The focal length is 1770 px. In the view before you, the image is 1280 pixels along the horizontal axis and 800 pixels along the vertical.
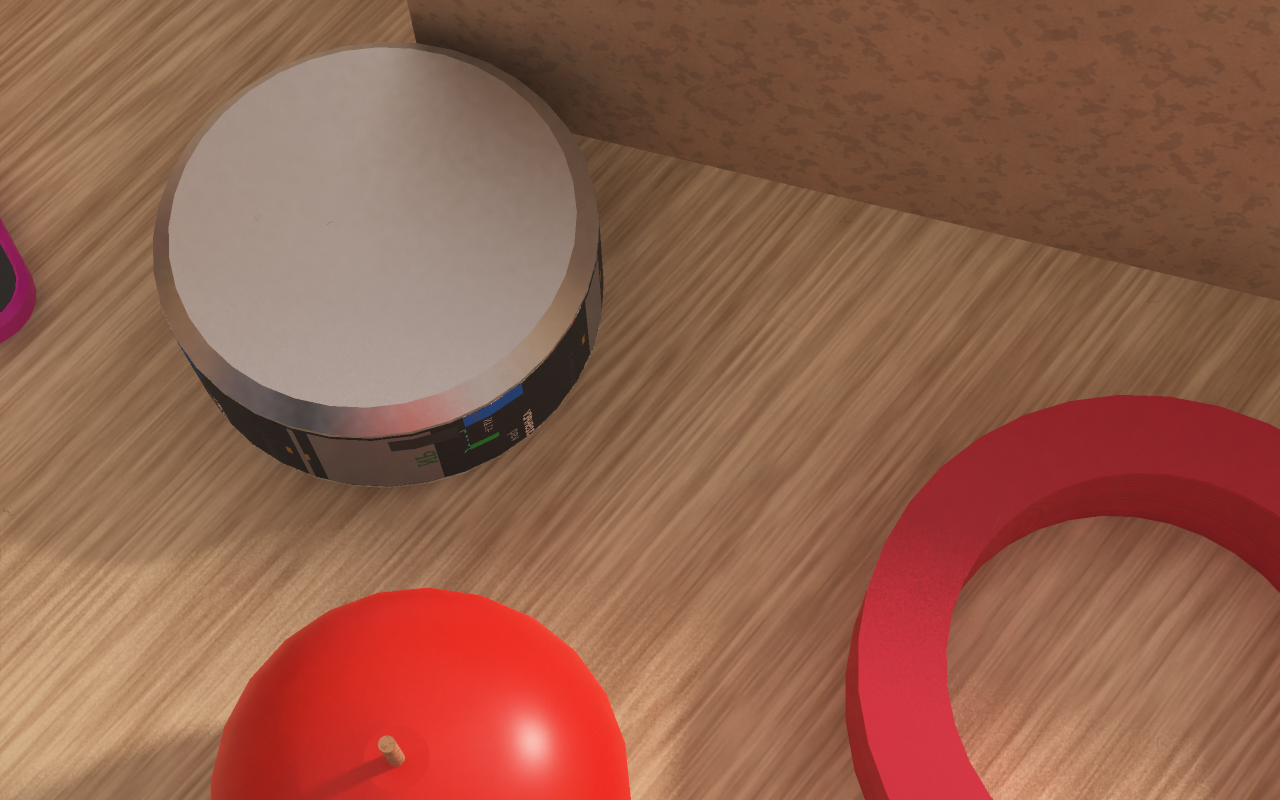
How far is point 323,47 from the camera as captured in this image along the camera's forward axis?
15.36 inches

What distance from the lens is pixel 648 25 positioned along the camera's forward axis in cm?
33.6

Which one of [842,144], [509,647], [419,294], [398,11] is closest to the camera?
[509,647]

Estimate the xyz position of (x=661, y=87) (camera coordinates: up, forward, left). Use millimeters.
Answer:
(63, 355, -4)

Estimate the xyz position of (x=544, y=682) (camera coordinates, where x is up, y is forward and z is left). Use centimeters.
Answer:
(-4.4, 27.8, 1.5)

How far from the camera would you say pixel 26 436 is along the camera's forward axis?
1.165 feet

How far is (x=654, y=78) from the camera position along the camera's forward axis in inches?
13.87

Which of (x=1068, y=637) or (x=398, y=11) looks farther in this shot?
(x=398, y=11)

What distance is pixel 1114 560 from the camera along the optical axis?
342 millimetres

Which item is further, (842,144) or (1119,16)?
(842,144)

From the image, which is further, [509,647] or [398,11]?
[398,11]

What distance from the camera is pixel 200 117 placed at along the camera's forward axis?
38.4cm

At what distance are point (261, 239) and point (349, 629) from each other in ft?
0.287

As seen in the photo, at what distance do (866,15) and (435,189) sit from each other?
0.284 ft

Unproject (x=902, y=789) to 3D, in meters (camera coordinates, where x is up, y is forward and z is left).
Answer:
(-0.066, 0.301, -0.045)

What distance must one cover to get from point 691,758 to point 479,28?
0.488 feet

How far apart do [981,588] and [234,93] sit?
19.1 cm

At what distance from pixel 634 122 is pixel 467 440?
82mm

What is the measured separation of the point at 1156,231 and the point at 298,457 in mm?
174

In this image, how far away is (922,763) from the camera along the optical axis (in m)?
0.303

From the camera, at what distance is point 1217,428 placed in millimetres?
326

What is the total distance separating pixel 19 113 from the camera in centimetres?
38.5

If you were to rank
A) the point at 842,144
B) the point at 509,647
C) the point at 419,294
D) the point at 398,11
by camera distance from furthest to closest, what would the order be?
the point at 398,11 > the point at 842,144 > the point at 419,294 > the point at 509,647
